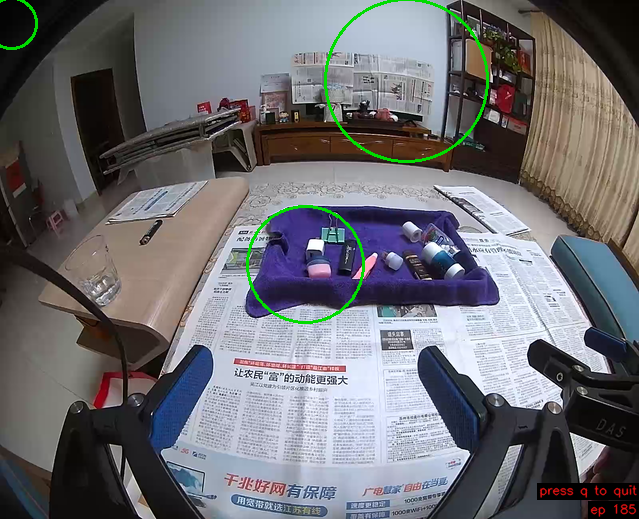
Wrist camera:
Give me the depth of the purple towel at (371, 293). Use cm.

32.5

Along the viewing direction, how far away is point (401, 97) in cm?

167.2

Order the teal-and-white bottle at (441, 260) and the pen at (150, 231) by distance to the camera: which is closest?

teal-and-white bottle

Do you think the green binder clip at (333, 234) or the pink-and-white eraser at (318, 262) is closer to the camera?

pink-and-white eraser

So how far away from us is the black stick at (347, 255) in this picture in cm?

39.3

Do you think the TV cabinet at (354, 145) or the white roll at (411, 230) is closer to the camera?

white roll

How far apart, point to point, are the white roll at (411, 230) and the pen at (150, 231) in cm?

50.8

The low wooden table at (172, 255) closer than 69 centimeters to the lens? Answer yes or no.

yes

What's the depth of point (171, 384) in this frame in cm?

7.2

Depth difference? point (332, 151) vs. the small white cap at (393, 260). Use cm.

160.3

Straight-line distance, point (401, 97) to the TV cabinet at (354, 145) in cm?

67.8

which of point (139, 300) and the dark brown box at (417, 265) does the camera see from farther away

dark brown box at (417, 265)

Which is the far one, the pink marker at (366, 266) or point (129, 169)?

point (129, 169)

